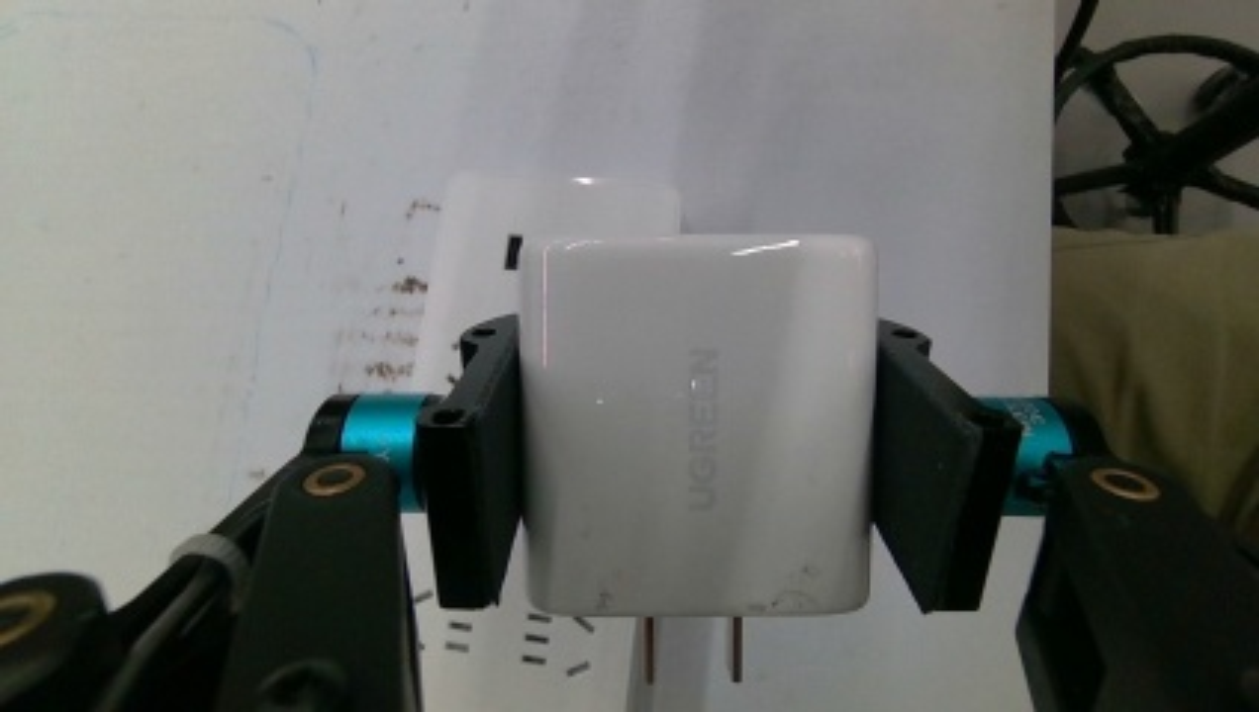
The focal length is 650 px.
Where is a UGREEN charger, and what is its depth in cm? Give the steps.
Location: (696, 333)
Opposite edges: (697, 235), (697, 615)
Apparent size = 615 - 235 = 380 px
Real size ≈ 4.4 cm
Depth = focal length · real size / apparent size = 650 · 4.4 / 380 = 7.5 cm
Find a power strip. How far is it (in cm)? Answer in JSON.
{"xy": [512, 660], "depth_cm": 20.1}
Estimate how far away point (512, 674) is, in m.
0.20
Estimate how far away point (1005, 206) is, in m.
0.24
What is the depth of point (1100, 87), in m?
0.77
